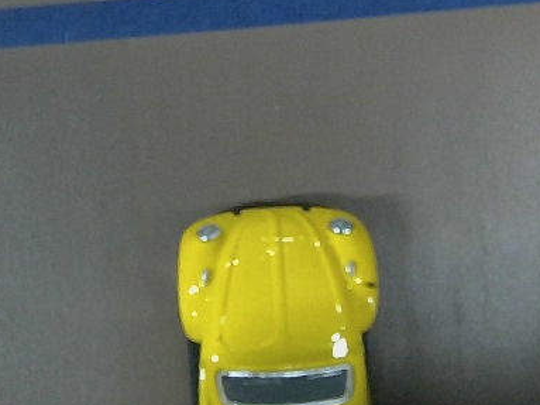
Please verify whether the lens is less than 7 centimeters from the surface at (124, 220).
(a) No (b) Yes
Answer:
(a) No
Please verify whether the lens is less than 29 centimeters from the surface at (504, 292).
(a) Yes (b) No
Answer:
(a) Yes
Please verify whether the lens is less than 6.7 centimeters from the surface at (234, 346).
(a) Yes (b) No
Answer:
(b) No
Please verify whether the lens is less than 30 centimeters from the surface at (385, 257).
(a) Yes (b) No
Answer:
(a) Yes
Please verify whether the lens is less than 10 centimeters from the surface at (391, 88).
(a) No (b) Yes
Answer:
(a) No
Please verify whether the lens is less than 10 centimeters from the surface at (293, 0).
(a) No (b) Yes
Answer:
(a) No
